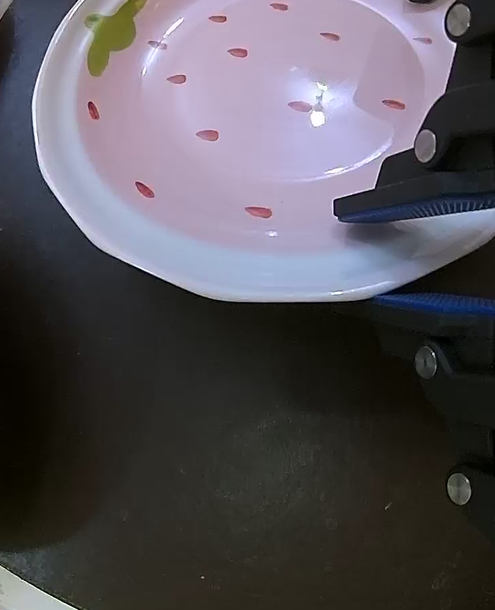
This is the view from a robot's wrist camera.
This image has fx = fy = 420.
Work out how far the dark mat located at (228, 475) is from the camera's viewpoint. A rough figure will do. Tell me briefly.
Somewhere near 132 millimeters.

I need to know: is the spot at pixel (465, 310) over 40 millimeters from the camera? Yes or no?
yes

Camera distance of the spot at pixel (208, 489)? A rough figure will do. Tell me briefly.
Estimated at 132 millimeters.

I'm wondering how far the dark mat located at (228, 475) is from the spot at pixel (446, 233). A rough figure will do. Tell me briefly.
Close to 101 millimeters.

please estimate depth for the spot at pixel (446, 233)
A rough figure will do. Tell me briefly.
The camera is 104 millimeters from the spot at pixel (446, 233).

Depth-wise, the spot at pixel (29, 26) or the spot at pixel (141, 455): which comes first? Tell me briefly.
The spot at pixel (141, 455) is closer.

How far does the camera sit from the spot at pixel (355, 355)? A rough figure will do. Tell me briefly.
Looks like 132 millimeters.

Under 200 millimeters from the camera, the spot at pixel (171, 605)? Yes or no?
yes

